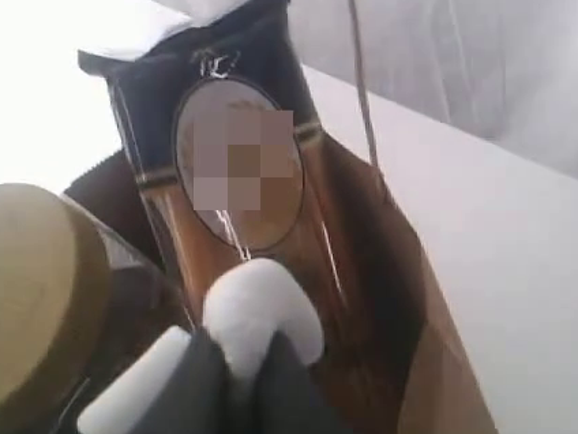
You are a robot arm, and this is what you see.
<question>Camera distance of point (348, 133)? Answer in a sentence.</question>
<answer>Point (348, 133) sits about 68.5 cm away.</answer>
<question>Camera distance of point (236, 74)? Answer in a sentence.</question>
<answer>Point (236, 74) sits about 29.4 cm away.</answer>
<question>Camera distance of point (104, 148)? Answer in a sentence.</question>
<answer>Point (104, 148) sits about 80.3 cm away.</answer>
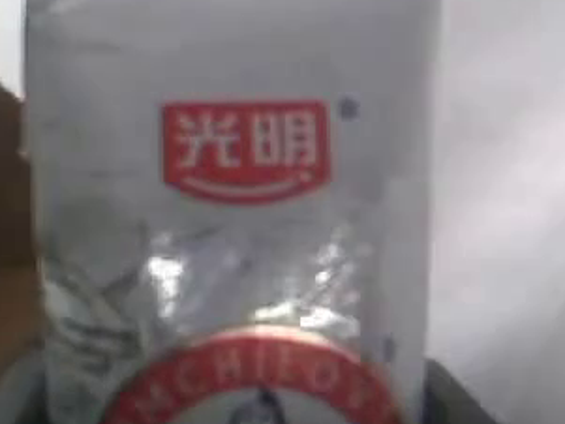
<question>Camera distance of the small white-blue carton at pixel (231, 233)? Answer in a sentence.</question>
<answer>The small white-blue carton at pixel (231, 233) sits about 8.6 cm away.</answer>
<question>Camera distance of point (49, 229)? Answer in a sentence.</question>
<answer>Point (49, 229) sits about 8.8 cm away.</answer>
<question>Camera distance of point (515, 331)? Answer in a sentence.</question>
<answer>Point (515, 331) sits about 54.0 cm away.</answer>
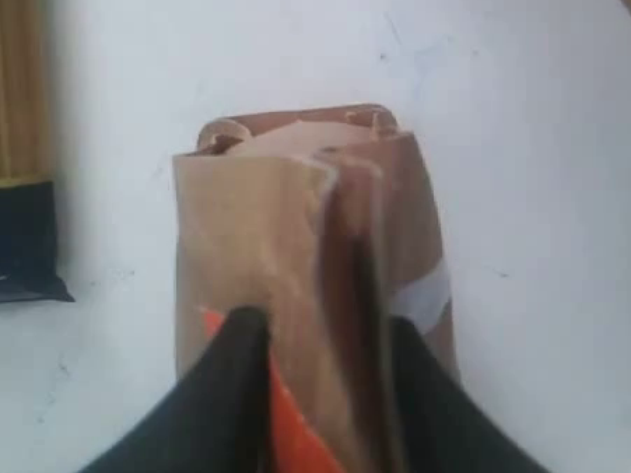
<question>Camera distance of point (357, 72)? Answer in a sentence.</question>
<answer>Point (357, 72) sits about 22.9 cm away.</answer>
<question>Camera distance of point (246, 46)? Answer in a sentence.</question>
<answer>Point (246, 46) sits about 22.3 cm away.</answer>
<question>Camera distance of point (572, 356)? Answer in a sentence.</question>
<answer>Point (572, 356) sits about 26.2 cm away.</answer>
